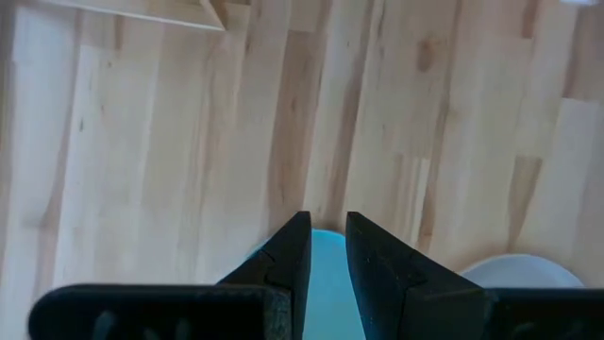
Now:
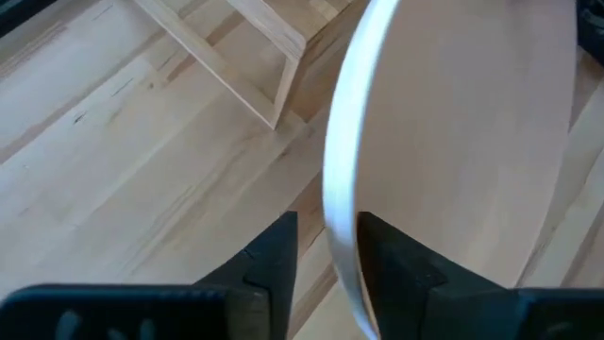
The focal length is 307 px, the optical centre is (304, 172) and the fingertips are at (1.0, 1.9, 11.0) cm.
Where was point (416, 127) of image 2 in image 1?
out of view
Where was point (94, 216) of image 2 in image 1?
[146, 187]
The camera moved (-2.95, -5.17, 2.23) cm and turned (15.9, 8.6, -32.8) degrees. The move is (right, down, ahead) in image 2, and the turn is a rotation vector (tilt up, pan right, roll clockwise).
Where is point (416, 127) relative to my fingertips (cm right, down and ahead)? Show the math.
Same point in image 1: out of view, so can't triangulate
Depth ≈ 14.1 cm
Right of the camera = (x - centre x) * depth / focal length = (416 - 304) * 14.1 / 307 = 5.1 cm
Down from the camera = (y - centre y) * depth / focal length = (127 - 172) * 14.1 / 307 = -2.1 cm
From the fingertips = (right, down, depth) - fingertips = (5.1, -2.1, 14.1) - (1.0, 1.9, 11.0) = (4.1, -4.0, 3.1) cm
Would the fingertips close on that exact spot? no
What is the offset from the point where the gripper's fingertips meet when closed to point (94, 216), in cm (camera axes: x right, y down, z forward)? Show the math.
Same point in image 1: (146, 187)
Lens distortion: small
Corrected for the turn = (146, 187) rotated by (-15.9, -8.6, 32.8) degrees = (77, 162)
Disparity in y = 162 - 216 = -54 px
Pixels from centre = 162 - 172 = -10 px
Depth = (focal length * move down - pixels from centre * move ahead) / disparity = (307 * (-5.17) - (-10) * 2.23) / (-54) = (-1587.19 - (-22.3)) / (-54) = -1564.89 / (-54) = 29.0 cm
Right of the camera ≈ -20.0 cm
Down from the camera ≈ 4.2 cm
From the fingertips = (right, down, depth) - fingertips = (-20.0, 4.2, 29.0) - (1.0, 1.9, 11.0) = (-21.0, 2.3, 18.0) cm
Would the fingertips close on that exact spot? no
